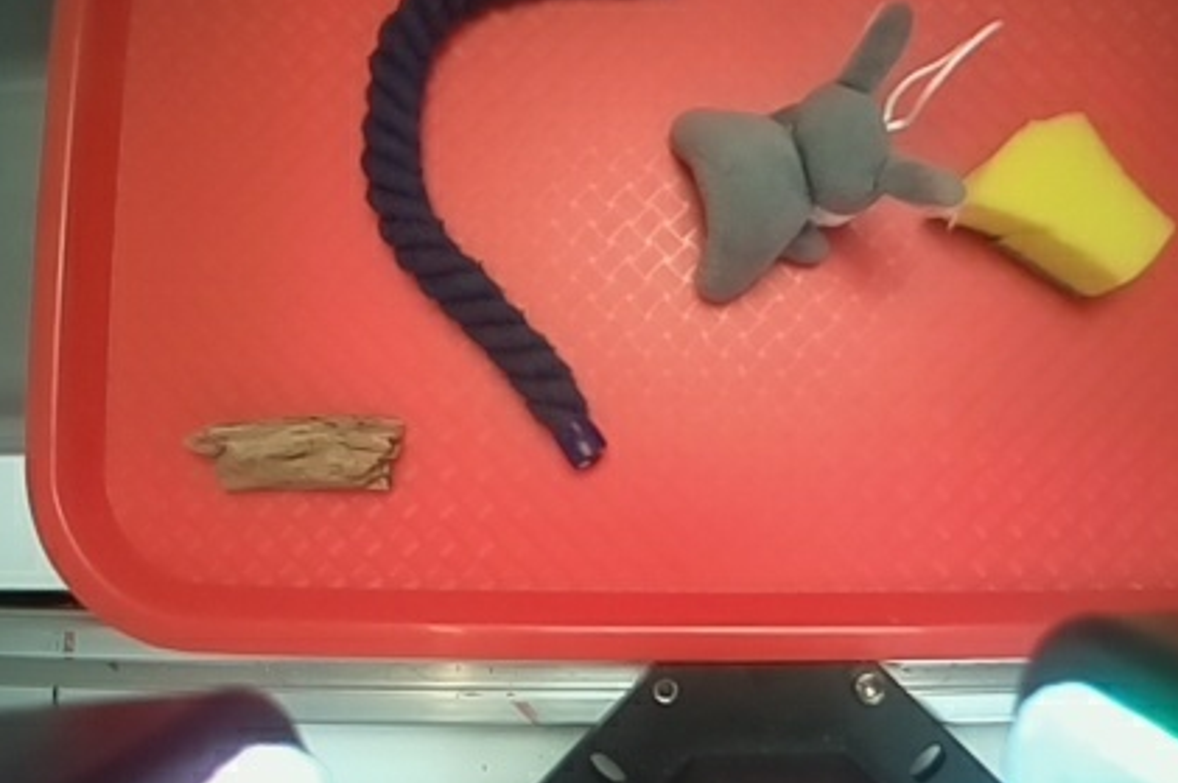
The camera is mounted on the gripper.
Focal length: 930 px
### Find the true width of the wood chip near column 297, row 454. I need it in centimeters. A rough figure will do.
~2 cm

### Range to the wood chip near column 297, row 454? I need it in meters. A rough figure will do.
~0.26 m

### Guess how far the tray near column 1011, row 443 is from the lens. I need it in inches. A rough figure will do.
~11 in

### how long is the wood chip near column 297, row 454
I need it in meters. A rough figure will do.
~0.06 m

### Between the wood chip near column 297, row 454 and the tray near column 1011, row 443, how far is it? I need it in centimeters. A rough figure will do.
~21 cm

